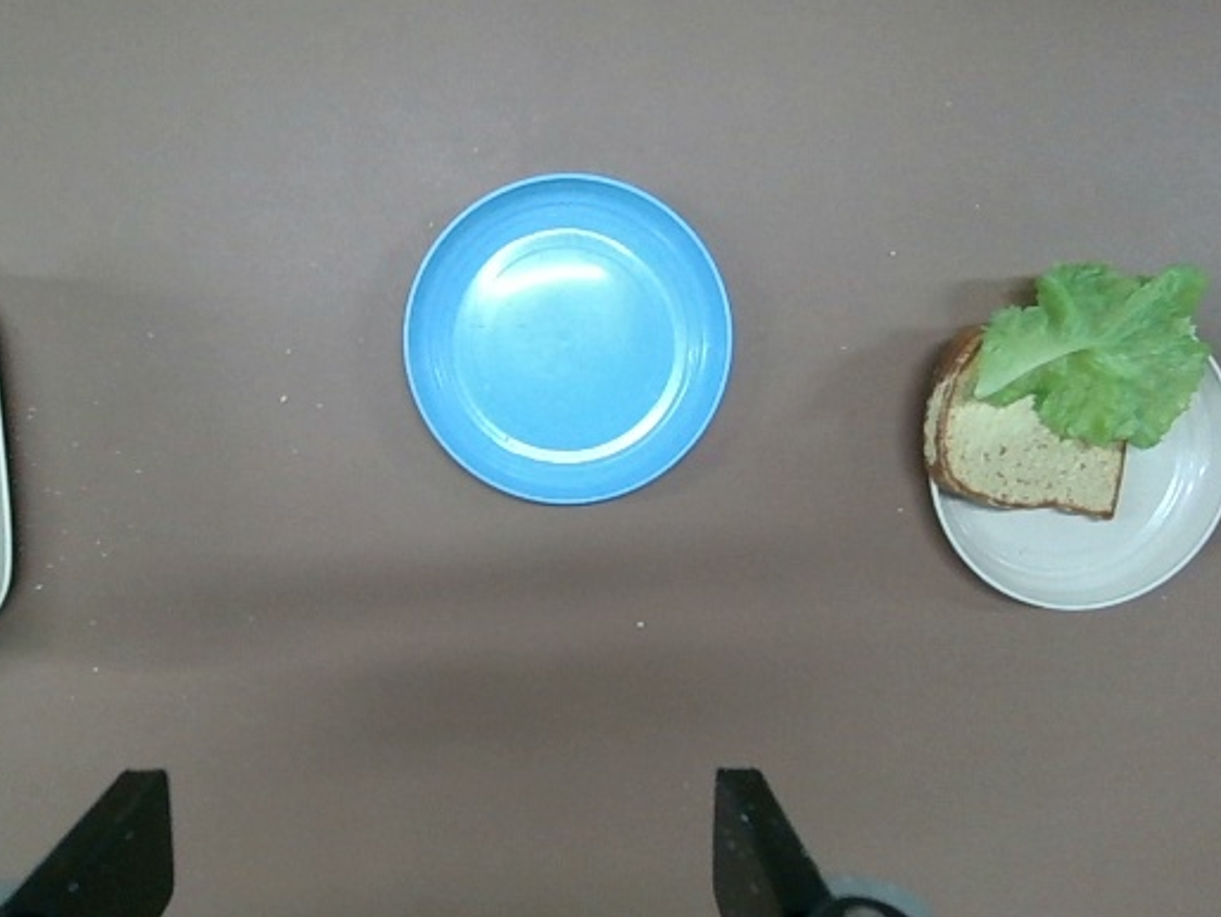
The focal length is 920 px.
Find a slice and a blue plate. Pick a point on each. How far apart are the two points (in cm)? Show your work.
Slice: pixel (996, 454), depth: about 55.9 cm
Blue plate: pixel (568, 336), depth: about 57.4 cm
Difference in the image plane: about 27.1 cm
Depth difference = 57.4 - 55.9 = 1.5 cm
Straight-line distance = sqrt(difference in the image plane^2 + depth difference^2) = sqrt(27.1^2 + 1.5^2) = 27.1 cm
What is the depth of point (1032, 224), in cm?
58.3
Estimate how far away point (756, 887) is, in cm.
12.2
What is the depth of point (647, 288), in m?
0.572
